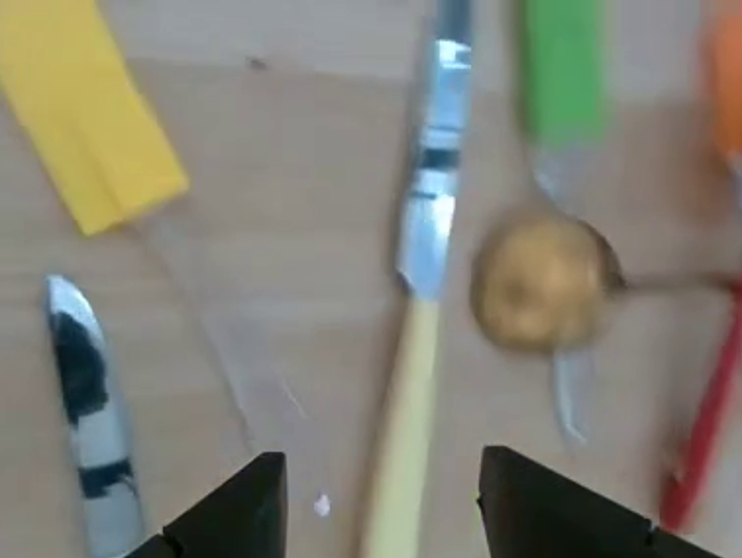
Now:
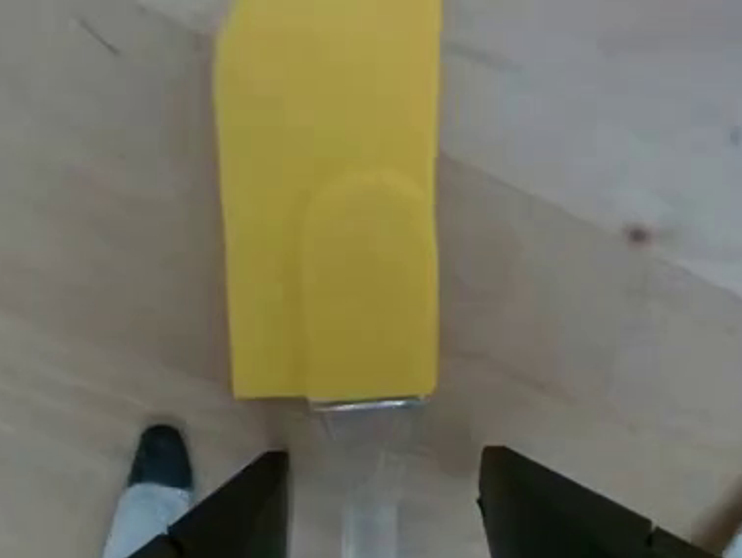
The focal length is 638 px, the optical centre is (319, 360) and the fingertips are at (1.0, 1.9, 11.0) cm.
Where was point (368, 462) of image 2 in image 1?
[183, 251]
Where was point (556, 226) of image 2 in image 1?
[210, 75]
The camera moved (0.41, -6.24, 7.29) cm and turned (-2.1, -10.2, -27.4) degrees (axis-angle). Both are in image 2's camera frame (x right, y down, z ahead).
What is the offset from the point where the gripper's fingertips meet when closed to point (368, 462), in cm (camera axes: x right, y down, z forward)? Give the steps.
Same point in image 1: (183, 251)
Lens distortion: small
With the camera's turn undone = (183, 251) rotated by (2.1, 10.2, 27.4) degrees = (364, 206)
Disparity in y = 206 - 462 = -256 px
Pixels from centre = 206 - 360 = -154 px
Depth = (focal length × move down - pixels from centre × move ahead) / disparity = (638 × (-6.24) - (-154) × 7.29) / (-256) = (-3981.12 - (-1122.66)) / (-256) = -2858.46 / (-256) = 11.2 cm
Right of the camera = (x - centre x) × depth / focal length = (368 - 319) × 11.2 / 638 = 0.9 cm
Down from the camera = (y - centre y) × depth / focal length = (462 - 360) × 11.2 / 638 = 1.8 cm
From the fingertips = (right, down, depth) - fingertips = (0.9, 1.8, 11.2) - (1.0, 1.9, 11.0) = (-0.1, -0.1, 0.2) cm
Is that point where the fingertips would close? yes
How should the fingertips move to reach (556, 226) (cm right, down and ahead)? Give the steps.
Same point in image 1: (210, 75)
Lens distortion: small
With the camera's turn undone = (210, 75) rotated by (2.1, 10.2, 27.4) degrees = (471, 54)
Disparity in y = 54 - 226 = -172 px
Pixels from centre = 54 - 360 = -306 px
Depth = (focal length × move down - pixels from centre × move ahead) / disparity = (638 × (-6.24) - (-306) × 7.29) / (-172) = (-3981.12 - (-2230.74)) / (-172) = -1750.38 / (-172) = 10.2 cm
Right of the camera = (x - centre x) × depth / focal length = (556 - 319) × 10.2 / 638 = 3.8 cm
Down from the camera = (y - centre y) × depth / focal length = (226 - 360) × 10.2 / 638 = -2.1 cm
From the fingertips = (right, down, depth) - fingertips = (3.8, -2.1, 10.2) - (1.0, 1.9, 11.0) = (2.8, -4.0, -0.8) cm
Is that point where the fingertips would close? no
